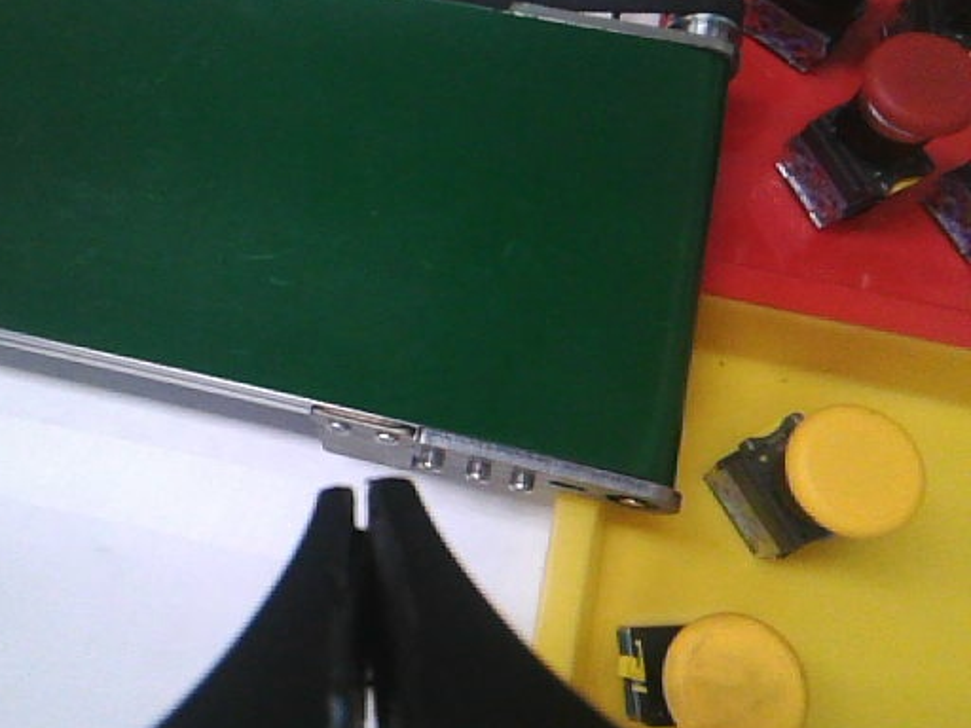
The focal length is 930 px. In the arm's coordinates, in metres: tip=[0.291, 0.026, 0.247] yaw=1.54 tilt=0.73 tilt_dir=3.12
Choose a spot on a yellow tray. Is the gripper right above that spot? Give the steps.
Yellow tray: at (896, 364)
Going straight down, the gripper lands at: (387, 623)
Offset right in the image ≈ 0.184 m
Offset up in the image ≈ 0.087 m
Image right, in the arm's axes = (cos(yaw), sin(yaw)) = (cos(1.54), sin(1.54)) = (0.031, 1.000)
Image up, in the arm's axes = (-sin(yaw), cos(yaw)) = (-1.000, 0.031)
Move = offset right × image right + offset up × image up = 0.184 × (0.031, 1.000) + 0.087 × (-1.000, 0.031) = (-0.081, 0.187) m
Target = tip + move = (0.291, 0.026) + (-0.081, 0.187) = (0.210, 0.213) m
Length of the move = √((-0.081)² + 0.187²) = 0.204 m
Lined up (within 0.02 m)? 0.204 ≥ 0.02, so no
